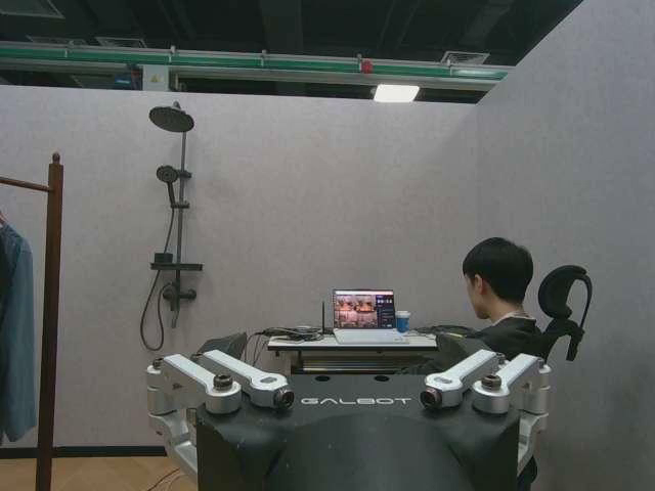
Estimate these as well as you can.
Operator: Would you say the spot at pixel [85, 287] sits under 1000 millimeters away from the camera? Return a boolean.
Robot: false
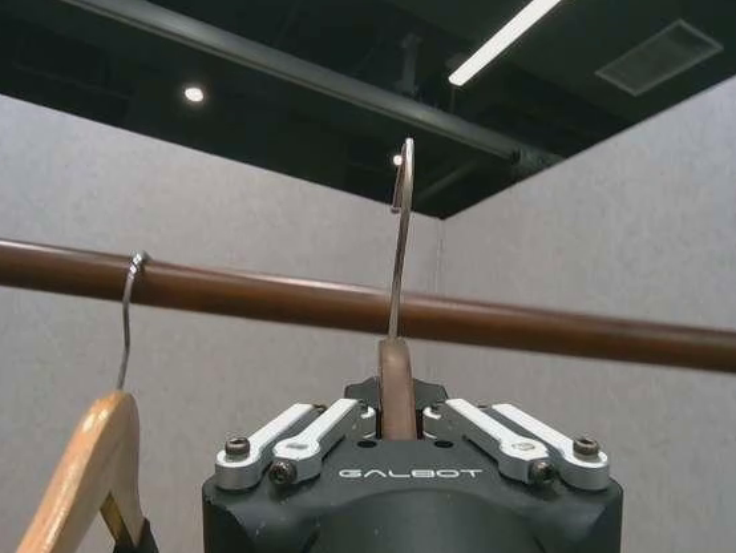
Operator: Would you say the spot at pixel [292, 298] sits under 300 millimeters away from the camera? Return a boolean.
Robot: true
